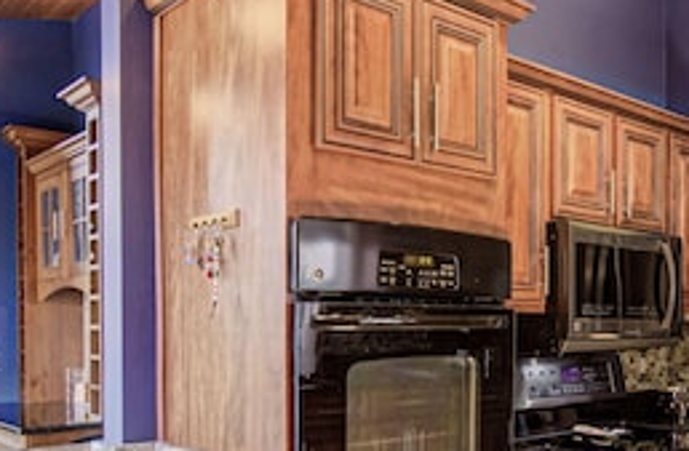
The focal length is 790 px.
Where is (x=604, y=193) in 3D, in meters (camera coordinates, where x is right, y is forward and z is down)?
(1.04, 3.08, -0.12)

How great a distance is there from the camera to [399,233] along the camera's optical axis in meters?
1.92

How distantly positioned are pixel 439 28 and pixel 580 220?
3.72ft

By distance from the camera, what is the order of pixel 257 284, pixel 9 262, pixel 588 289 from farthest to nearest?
pixel 9 262 > pixel 588 289 > pixel 257 284

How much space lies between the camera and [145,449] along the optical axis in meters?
2.14

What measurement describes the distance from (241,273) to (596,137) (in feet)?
5.74

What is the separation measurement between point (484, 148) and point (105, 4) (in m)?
1.15

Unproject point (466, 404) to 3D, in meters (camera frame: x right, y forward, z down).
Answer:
(0.33, 2.06, 0.49)

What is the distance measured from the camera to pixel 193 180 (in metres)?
2.17

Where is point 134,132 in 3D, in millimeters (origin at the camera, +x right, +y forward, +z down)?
(-565, 2323, -239)

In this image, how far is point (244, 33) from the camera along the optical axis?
2.02 meters

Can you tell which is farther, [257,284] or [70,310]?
[70,310]

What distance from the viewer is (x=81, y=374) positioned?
4585 mm

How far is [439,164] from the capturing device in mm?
2152

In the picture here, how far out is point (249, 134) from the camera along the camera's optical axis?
77.5 inches

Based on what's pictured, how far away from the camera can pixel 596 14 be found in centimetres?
387

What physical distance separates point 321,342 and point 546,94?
1547 millimetres

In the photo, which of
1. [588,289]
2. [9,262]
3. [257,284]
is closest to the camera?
[257,284]

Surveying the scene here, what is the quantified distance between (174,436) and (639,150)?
2231mm

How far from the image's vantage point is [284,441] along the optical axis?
1.74m

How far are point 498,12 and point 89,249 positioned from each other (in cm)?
253

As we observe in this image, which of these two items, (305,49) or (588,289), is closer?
(305,49)
